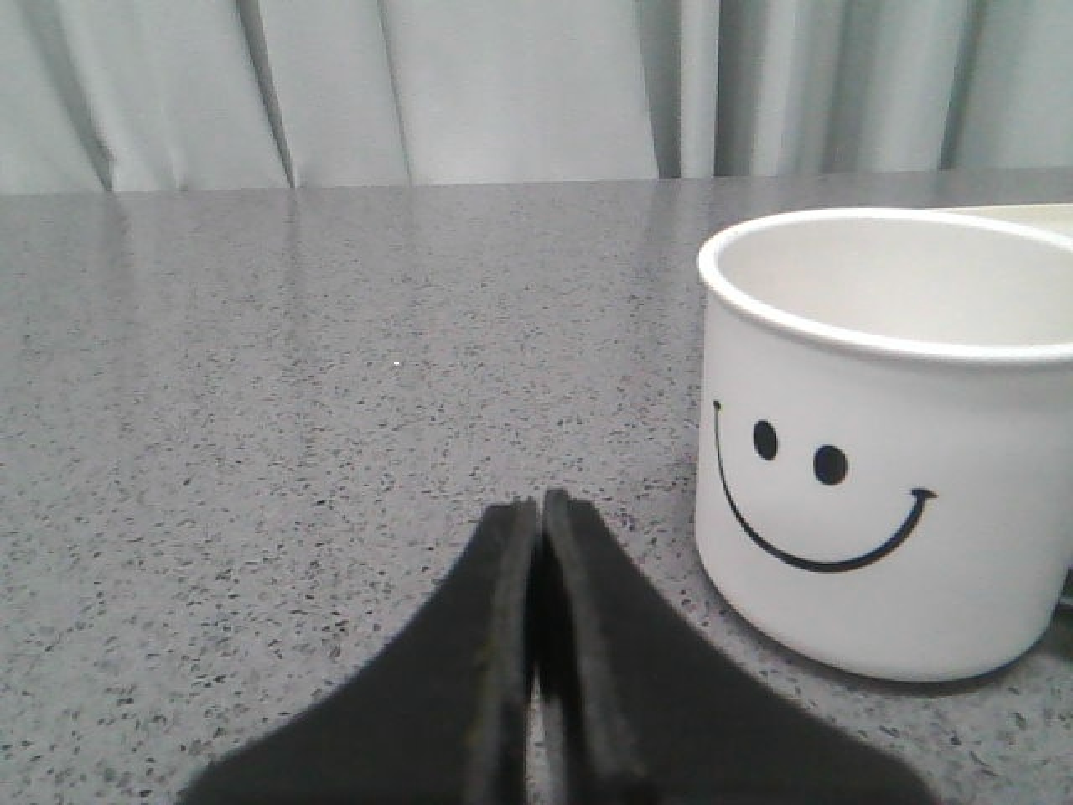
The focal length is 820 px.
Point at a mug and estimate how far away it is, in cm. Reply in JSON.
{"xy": [879, 443], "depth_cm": 15.5}
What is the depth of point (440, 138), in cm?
61.5
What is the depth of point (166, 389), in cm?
32.5
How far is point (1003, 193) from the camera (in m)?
0.554
